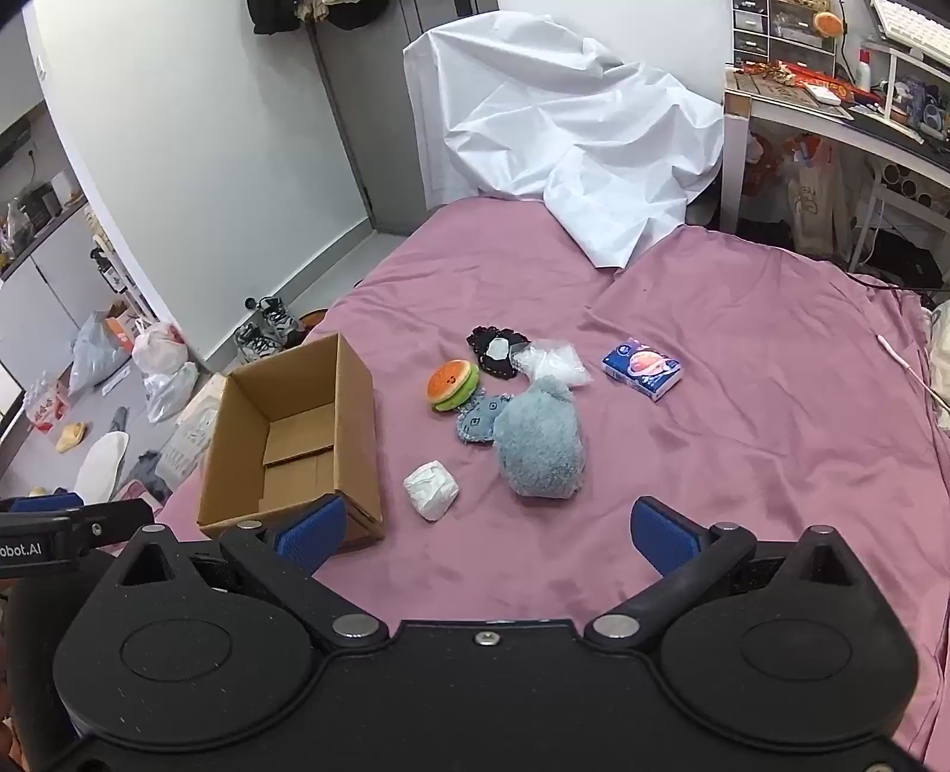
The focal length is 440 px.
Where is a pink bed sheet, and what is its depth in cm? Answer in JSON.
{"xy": [789, 424], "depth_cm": 36.7}
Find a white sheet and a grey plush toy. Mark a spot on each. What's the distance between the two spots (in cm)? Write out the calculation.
White sheet: at (522, 108), depth ≈ 76.7 cm
Grey plush toy: at (539, 446), depth ≈ 33.8 cm
Offset in the image plane ≈ 61.7 cm
Depth offset = 76.7 - 33.8 = 42.9 cm
Distance = √(offset in the image plane² + depth offset²) = √(61.7² + 42.9²) = 75.1 cm
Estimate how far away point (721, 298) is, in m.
0.495
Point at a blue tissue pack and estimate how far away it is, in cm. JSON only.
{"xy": [638, 366], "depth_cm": 43.0}
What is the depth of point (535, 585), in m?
0.329
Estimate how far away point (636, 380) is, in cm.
42.3
